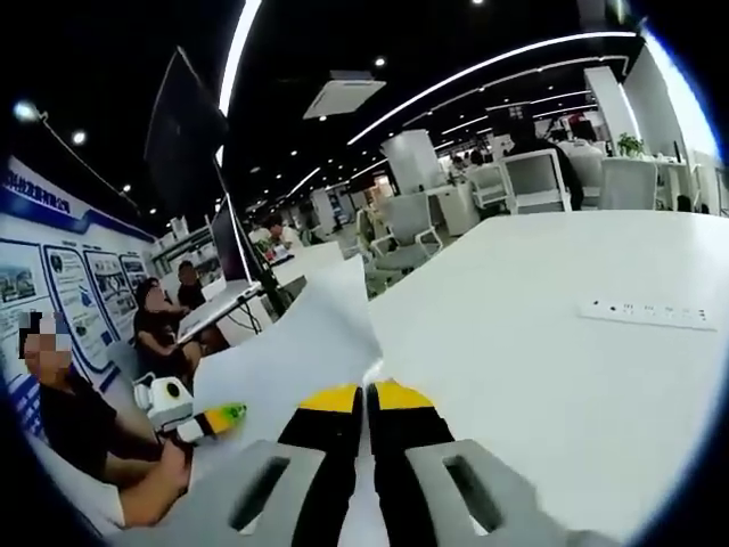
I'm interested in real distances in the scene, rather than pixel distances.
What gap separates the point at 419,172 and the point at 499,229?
6027mm

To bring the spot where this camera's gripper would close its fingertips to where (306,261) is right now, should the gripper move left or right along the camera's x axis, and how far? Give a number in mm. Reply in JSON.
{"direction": "left", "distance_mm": 479}

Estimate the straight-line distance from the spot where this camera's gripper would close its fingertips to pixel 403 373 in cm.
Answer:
20.1

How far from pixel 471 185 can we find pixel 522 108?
1541mm

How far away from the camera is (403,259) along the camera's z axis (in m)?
2.033

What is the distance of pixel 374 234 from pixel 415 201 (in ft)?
1.857

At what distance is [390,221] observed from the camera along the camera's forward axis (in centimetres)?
246.2

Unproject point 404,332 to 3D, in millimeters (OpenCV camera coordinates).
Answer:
(69, 95, 404)

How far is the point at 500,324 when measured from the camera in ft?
1.031

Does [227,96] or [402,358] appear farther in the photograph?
[227,96]

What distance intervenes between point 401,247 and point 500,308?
6.956 feet

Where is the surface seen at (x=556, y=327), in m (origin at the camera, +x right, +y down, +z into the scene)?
(0.261, 0.069, 0.246)

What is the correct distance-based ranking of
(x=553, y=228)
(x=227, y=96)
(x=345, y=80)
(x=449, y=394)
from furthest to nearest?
1. (x=345, y=80)
2. (x=227, y=96)
3. (x=553, y=228)
4. (x=449, y=394)

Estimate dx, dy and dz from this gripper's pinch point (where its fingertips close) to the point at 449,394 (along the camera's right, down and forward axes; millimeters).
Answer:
(86, 80, 114)

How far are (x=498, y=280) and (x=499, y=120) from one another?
2509 mm

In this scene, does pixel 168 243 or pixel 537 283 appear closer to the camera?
pixel 537 283

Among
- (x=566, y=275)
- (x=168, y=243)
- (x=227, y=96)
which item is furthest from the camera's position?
(x=168, y=243)

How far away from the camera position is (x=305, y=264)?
1885mm

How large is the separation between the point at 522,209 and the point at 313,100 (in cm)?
271.2

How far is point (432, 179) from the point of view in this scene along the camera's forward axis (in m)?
6.150

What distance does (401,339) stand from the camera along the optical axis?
0.390 metres

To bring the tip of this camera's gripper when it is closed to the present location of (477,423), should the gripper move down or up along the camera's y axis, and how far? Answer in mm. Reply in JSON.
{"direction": "down", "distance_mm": 91}

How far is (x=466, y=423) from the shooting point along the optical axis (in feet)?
0.641

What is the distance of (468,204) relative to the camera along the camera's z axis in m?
3.165

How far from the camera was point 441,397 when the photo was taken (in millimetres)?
244

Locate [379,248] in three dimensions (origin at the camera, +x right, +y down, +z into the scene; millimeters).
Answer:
(149, -284, 2395)

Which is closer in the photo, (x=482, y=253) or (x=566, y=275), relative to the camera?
(x=566, y=275)
